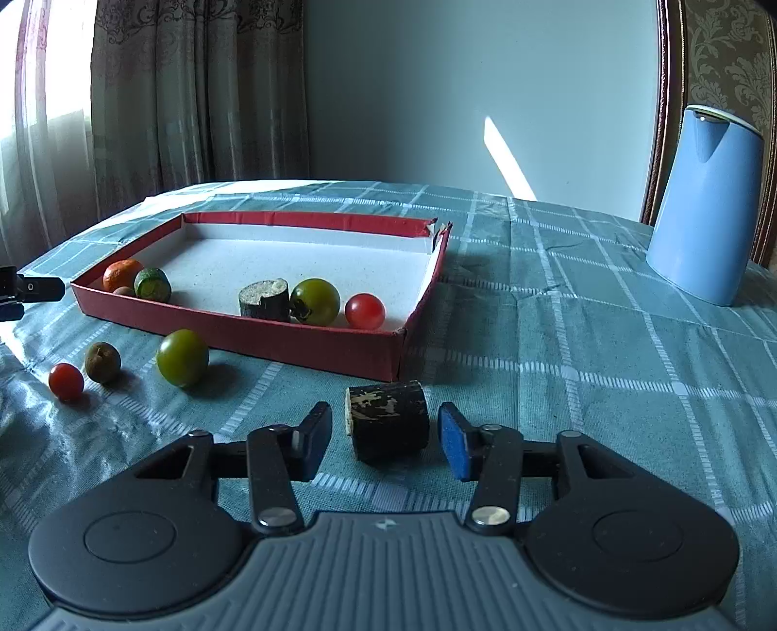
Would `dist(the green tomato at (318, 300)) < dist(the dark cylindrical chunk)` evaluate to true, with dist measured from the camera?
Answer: No
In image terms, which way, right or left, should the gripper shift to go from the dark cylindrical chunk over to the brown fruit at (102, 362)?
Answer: Left
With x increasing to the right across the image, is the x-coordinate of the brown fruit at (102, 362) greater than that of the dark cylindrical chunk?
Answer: No
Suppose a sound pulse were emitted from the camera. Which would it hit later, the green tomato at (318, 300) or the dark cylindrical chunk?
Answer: The green tomato
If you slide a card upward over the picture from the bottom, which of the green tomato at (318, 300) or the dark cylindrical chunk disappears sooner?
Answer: The dark cylindrical chunk
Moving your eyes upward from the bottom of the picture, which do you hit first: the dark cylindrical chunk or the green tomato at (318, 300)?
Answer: The dark cylindrical chunk
